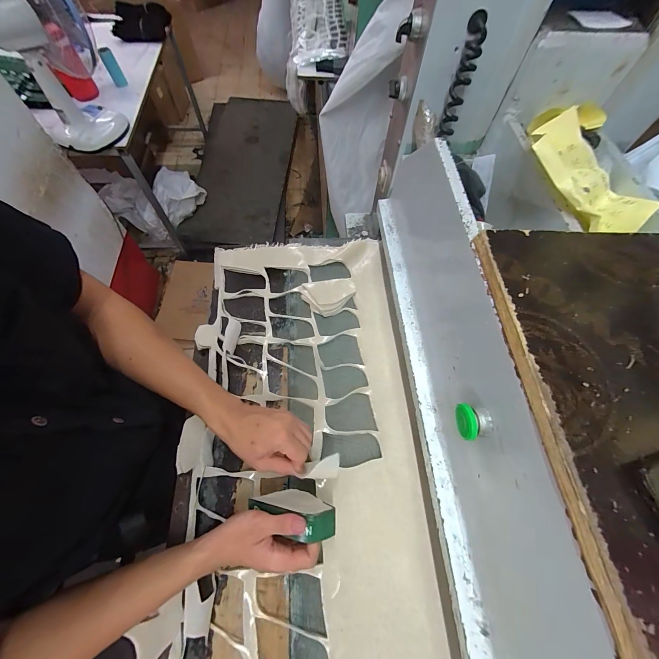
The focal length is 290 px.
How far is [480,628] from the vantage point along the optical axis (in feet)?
1.087

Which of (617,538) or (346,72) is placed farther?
(346,72)

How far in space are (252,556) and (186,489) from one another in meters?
0.165

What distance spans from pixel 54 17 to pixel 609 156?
5.806ft

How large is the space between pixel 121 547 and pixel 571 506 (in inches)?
17.91

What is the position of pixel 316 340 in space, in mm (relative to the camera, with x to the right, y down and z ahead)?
(-25, 21, 565)

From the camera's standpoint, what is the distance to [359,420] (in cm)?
51.9

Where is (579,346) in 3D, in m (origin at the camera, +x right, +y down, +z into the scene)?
(0.218, 0.015, 0.255)

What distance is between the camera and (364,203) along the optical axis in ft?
3.835

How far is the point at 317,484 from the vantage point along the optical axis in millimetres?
437

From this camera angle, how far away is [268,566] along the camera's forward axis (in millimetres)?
342

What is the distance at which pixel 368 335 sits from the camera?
60.3cm

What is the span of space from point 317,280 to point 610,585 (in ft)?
1.836

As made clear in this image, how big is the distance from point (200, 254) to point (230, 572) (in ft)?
6.273

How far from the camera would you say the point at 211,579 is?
408 mm

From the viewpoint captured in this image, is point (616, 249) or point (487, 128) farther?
point (487, 128)

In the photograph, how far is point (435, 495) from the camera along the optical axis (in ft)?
1.307

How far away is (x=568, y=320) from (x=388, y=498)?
0.357 meters

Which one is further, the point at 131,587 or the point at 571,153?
the point at 571,153

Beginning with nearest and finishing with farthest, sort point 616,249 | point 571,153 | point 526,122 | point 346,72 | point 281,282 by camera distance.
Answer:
1. point 616,249
2. point 571,153
3. point 526,122
4. point 281,282
5. point 346,72

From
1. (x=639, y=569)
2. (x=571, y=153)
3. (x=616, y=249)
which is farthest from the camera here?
(x=571, y=153)

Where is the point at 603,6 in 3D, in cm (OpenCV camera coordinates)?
(40.4, -47.7, 43.0)

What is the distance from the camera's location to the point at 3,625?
298 millimetres
